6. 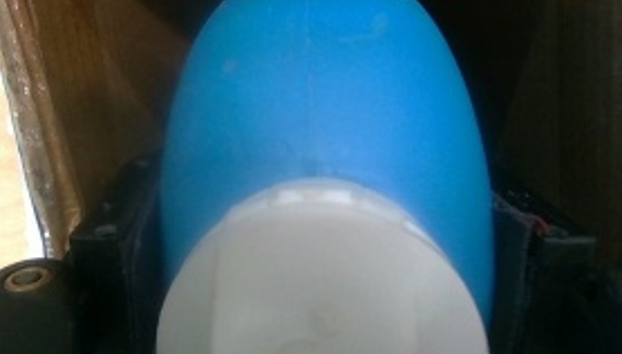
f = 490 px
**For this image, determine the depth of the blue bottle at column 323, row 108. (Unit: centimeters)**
~7.2 centimetres

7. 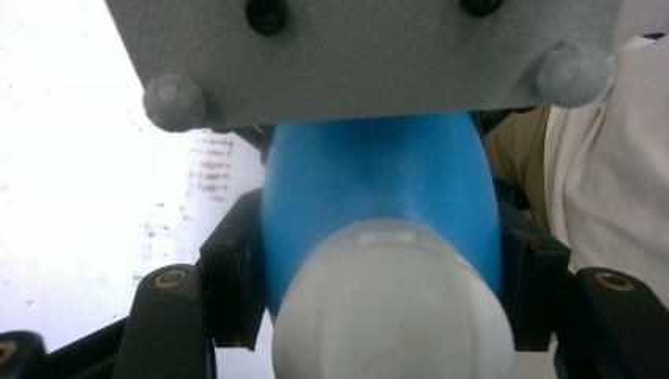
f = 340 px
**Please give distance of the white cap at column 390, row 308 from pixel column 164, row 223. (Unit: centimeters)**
~34.2 centimetres

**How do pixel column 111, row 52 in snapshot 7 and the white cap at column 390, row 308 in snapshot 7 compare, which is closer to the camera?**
the white cap at column 390, row 308 in snapshot 7

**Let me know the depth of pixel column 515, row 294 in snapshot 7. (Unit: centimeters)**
~7.6 centimetres

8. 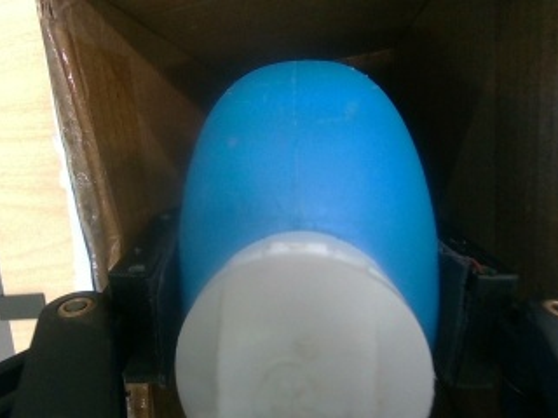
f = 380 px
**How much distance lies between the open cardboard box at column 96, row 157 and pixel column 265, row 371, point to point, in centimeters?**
~5.9 centimetres

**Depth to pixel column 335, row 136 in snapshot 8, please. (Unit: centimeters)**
~7.6 centimetres

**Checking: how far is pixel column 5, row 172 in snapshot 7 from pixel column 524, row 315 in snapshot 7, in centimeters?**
~46.3 centimetres

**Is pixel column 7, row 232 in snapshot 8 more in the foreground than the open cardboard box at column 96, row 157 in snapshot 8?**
nope

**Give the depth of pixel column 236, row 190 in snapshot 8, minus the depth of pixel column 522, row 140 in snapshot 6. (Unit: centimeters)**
-2.8 centimetres

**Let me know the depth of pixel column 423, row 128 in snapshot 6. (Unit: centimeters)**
~7.5 centimetres

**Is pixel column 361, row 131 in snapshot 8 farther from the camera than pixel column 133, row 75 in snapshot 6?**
nope

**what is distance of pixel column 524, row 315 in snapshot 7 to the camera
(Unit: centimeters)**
~7.5 centimetres

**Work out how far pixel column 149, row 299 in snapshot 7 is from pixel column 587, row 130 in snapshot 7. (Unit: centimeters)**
~47.4 centimetres

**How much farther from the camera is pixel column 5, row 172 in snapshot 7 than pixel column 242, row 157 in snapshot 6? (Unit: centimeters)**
27.2 centimetres

